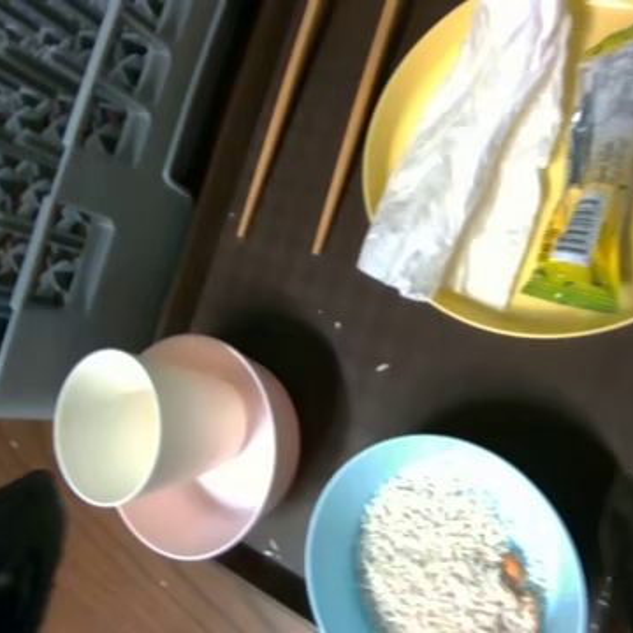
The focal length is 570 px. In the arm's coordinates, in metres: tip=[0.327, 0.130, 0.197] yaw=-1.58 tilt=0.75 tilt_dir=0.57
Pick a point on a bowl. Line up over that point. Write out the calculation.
Bowl: at (412, 451)
Spot straight below the gripper: (521, 454)
Offset right in the picture: about -0.045 m
Offset up in the picture: about 0.002 m
Picture right, in the arm's axes = (cos(yaw), sin(yaw)) = (cos(-1.58), sin(-1.58)) = (-0.009, -1.000)
Picture up, in the arm's axes = (-sin(yaw), cos(yaw)) = (1.000, -0.009)
Move = offset right * picture right + offset up * picture up = -0.045 * (-0.009, -1.000) + 0.002 * (1.000, -0.009) = (0.002, 0.045) m
Goal = tip + move = (0.327, 0.130) + (0.002, 0.045) = (0.329, 0.175) m
Length of the move = sqrt(0.002^2 + 0.045^2) = 0.045 m
Lined up before the move (within 0.02 m)? 0.045 >= 0.02, so no
